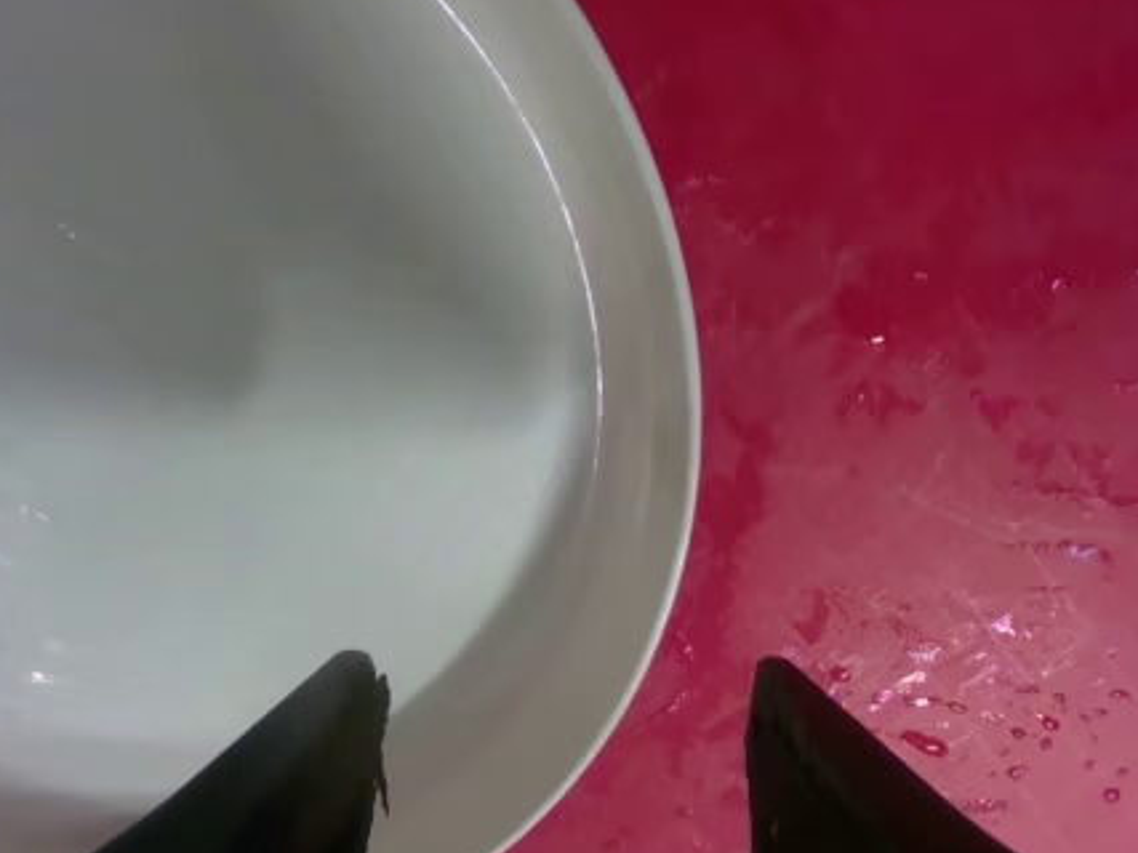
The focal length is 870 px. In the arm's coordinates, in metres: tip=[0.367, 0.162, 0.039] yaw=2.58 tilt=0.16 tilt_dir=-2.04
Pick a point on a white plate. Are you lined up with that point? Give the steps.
White plate: at (294, 406)
Going straight down, the gripper lands at: (561, 529)
Error right in the image ≈ -0.042 m
Error up in the image ≈ 0.020 m
Image right, in the arm's axes = (cos(yaw), sin(yaw)) = (cos(2.58), sin(2.58)) = (-0.846, 0.533)
Image up, in the arm's axes = (-sin(yaw), cos(yaw)) = (-0.533, -0.846)
Move = error right · image right + error up · image up = -0.042 · (-0.846, 0.533) + 0.020 · (-0.533, -0.846) = (0.025, -0.039) m
Target = tip + move = (0.367, 0.162) + (0.025, -0.039) = (0.392, 0.123) m
Distance to move = √(0.025² + (-0.039)²) = 0.046 m
Lined up (within 0.02 m)? 0.046 ≥ 0.02, so no
